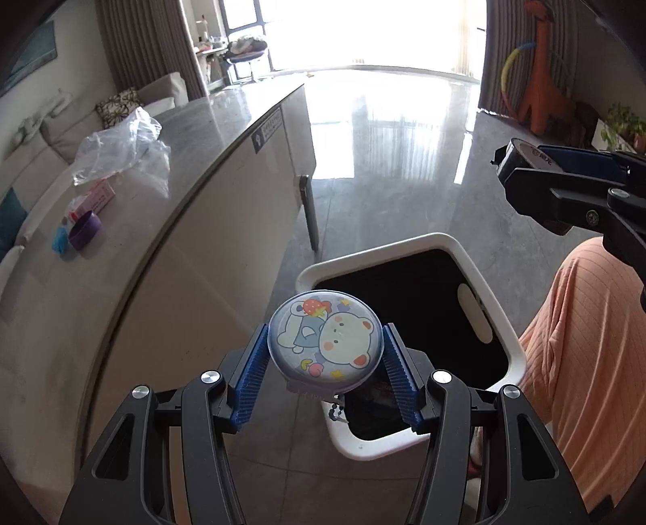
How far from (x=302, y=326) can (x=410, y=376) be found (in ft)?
0.178

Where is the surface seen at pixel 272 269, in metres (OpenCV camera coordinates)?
(-0.085, -0.001, 0.405)

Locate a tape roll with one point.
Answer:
(529, 155)

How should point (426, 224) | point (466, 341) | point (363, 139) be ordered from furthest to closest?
point (363, 139) → point (426, 224) → point (466, 341)

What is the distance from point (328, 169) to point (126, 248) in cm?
89.2

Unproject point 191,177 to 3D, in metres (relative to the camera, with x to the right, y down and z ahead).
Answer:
(-0.126, -0.089, 0.200)

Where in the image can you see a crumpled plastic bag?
[120, 145]

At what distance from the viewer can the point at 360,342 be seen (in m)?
0.108

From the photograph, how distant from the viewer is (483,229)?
65.6cm

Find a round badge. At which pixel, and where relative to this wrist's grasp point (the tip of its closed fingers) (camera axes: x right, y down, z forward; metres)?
(325, 338), offset (0.001, -0.004, -0.022)

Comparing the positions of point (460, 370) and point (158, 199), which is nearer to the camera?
point (158, 199)

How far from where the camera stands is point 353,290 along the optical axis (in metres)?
0.297

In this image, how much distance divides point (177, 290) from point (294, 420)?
376 millimetres

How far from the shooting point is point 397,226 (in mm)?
703

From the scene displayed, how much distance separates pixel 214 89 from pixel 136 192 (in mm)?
3595

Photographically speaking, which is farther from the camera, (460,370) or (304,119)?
(304,119)

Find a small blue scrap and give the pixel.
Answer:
[60,238]

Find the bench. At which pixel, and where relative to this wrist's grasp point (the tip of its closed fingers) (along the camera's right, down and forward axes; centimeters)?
[201, 133], offset (-17.4, -22.9, 15.4)

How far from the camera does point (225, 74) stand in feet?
8.556

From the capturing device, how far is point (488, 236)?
63.8 cm

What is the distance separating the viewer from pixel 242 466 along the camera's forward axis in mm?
370

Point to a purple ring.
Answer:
[84, 230]

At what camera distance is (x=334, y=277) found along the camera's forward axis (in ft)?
0.894
